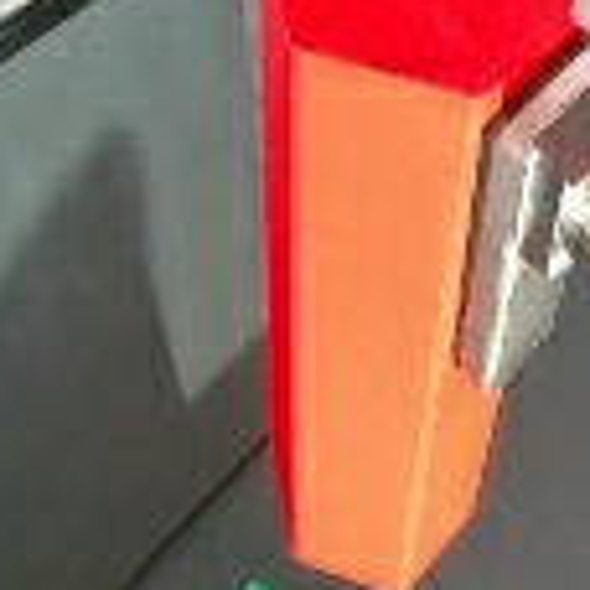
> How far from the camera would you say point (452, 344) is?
122 millimetres from the camera.
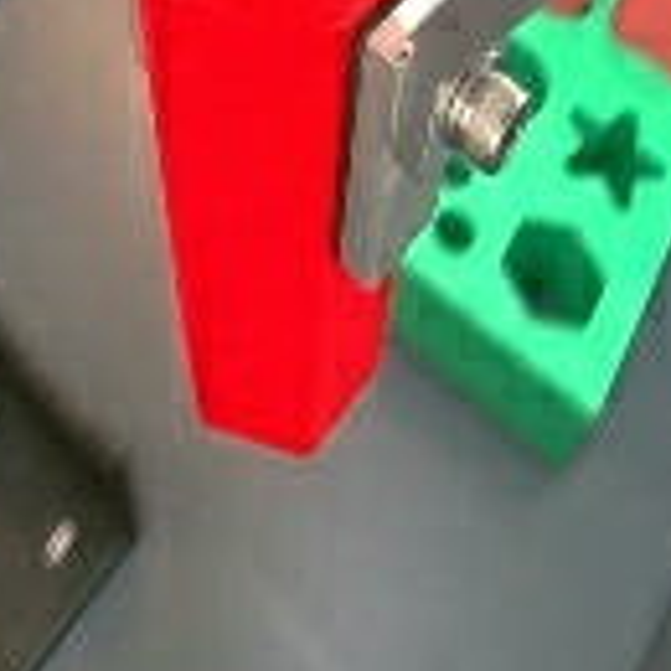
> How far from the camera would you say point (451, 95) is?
106 millimetres from the camera.
